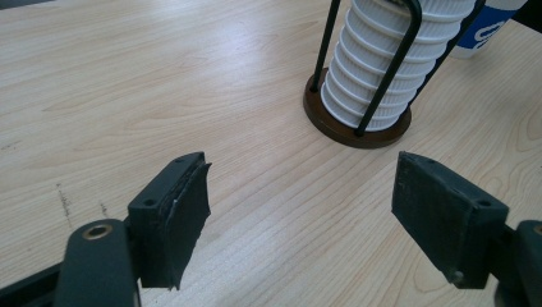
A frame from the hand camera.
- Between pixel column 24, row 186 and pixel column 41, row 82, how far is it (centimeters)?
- 11.3 cm
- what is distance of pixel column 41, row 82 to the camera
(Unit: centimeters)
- 25.4 cm
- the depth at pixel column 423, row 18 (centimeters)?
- 16.6 cm
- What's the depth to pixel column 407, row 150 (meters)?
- 0.258 m
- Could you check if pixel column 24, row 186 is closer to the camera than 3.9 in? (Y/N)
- N
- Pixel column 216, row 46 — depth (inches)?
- 12.5 in
